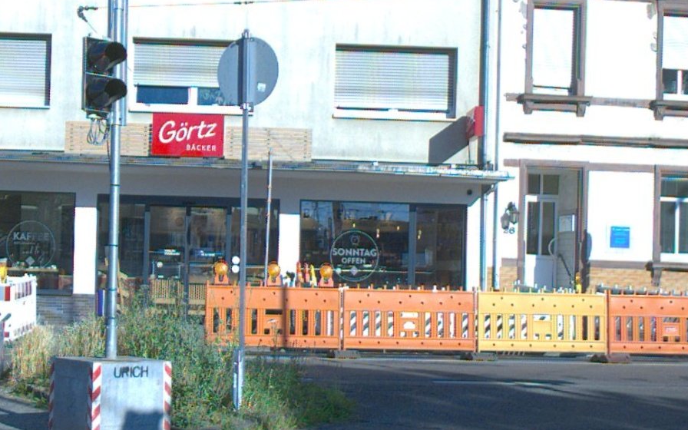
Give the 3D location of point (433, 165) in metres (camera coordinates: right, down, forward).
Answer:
(1.84, -0.98, 25.96)

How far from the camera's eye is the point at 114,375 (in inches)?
364

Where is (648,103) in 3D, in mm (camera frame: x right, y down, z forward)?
(6465, -2258, 27159)

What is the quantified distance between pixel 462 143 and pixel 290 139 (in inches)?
152

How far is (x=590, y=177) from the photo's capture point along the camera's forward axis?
2671cm

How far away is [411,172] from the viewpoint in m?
24.6

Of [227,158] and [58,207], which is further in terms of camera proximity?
[58,207]

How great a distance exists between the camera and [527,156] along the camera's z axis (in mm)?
26404

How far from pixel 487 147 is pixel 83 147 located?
831cm

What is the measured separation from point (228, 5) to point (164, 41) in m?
1.51

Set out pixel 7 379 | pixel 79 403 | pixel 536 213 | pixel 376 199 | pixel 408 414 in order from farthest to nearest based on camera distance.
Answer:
pixel 536 213 > pixel 376 199 > pixel 7 379 > pixel 408 414 > pixel 79 403

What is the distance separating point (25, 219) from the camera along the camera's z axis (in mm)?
29641

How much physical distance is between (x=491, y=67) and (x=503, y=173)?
2296 mm

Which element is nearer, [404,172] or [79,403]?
[79,403]

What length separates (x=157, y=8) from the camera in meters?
25.5

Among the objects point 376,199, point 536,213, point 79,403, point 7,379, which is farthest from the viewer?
point 536,213

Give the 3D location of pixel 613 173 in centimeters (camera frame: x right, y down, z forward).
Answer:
(569, -83, 2692)

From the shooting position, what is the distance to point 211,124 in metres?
24.2

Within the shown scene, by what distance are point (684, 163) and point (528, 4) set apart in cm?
472

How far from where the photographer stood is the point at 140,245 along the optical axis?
2932 cm

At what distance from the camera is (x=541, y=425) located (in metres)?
11.7

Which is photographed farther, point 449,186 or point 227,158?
point 449,186

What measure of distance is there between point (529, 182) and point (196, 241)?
8051mm
